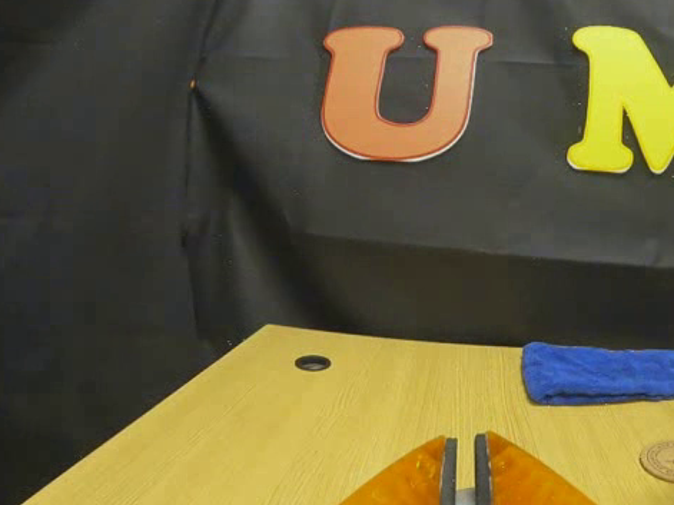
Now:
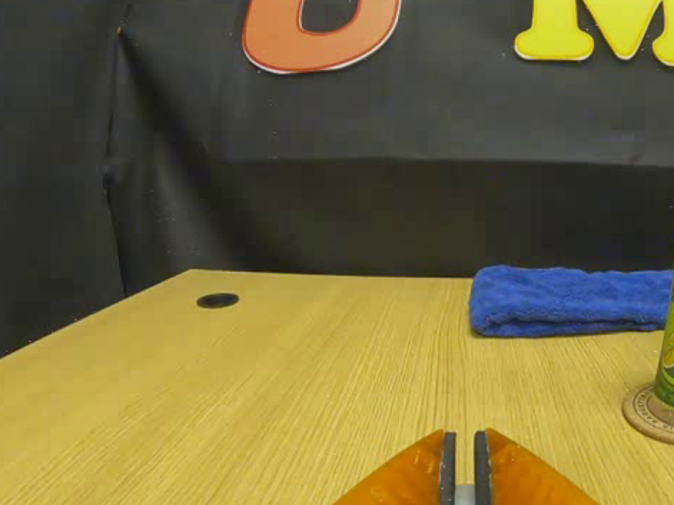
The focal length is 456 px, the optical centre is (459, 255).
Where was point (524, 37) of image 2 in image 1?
[576, 149]
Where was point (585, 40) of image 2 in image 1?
[627, 154]
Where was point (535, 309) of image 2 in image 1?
[578, 386]
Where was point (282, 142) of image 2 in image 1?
[361, 223]
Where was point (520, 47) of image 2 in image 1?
[572, 158]
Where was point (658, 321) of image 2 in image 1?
[665, 394]
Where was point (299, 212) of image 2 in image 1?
[374, 285]
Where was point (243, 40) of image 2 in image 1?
[322, 118]
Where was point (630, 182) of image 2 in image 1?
[650, 278]
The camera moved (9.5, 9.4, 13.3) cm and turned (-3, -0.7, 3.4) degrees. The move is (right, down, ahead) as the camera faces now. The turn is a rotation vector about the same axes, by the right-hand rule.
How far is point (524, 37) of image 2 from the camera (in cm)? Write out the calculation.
In image 1: (576, 149)
Lens distortion: too large to triangulate
Estimated depth ≈ 54.6 cm
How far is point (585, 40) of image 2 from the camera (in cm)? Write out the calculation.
In image 1: (627, 154)
Lens distortion: too large to triangulate
Estimated depth ≈ 53.5 cm
